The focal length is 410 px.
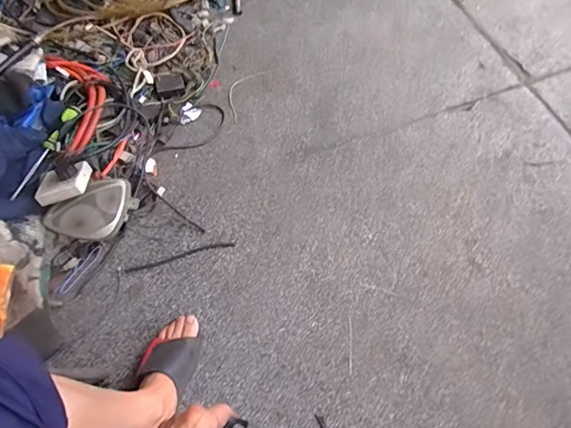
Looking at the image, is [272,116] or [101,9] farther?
[101,9]

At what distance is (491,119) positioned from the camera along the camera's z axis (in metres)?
0.929

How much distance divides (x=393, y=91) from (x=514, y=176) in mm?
337

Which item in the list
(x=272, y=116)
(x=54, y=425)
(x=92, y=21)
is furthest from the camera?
(x=92, y=21)

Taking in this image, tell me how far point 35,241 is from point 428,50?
1004 mm

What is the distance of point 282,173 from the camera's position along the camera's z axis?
908 millimetres

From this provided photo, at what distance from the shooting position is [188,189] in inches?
36.05

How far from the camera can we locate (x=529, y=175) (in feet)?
2.821

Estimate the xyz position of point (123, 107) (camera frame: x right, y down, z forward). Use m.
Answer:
(-0.363, -0.240, 0.926)

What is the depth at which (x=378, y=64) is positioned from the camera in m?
1.025

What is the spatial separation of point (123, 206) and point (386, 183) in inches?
21.89

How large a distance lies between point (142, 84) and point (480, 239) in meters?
0.837

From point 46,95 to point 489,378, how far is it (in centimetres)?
107.3

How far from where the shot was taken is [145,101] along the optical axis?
0.977 m

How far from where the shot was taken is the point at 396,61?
102.4 cm

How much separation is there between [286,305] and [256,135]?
15.89 inches

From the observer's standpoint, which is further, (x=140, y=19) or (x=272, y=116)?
(x=140, y=19)

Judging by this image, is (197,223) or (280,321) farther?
(197,223)

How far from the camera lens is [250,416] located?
27.89 inches

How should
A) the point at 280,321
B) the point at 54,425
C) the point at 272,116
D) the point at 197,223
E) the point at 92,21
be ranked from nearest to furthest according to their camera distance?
the point at 54,425, the point at 280,321, the point at 197,223, the point at 272,116, the point at 92,21

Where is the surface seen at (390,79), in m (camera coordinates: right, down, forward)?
(0.260, -0.333, 1.001)

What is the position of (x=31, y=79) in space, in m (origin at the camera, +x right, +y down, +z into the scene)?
(-0.576, -0.305, 0.937)

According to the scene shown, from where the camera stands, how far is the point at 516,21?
106.1cm
